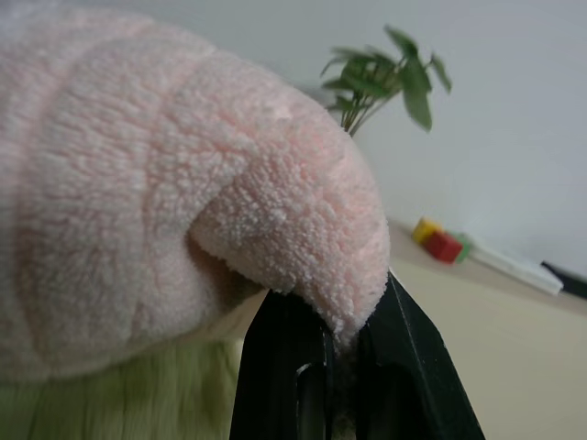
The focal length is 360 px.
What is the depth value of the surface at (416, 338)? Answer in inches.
roughly 2.4 in
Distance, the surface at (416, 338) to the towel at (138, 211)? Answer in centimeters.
roughly 5.0 cm
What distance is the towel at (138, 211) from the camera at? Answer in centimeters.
roughly 5.5 cm
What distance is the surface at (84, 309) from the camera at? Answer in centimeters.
roughly 5.7 cm
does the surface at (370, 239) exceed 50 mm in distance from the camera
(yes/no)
yes
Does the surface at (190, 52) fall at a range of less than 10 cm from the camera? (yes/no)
yes
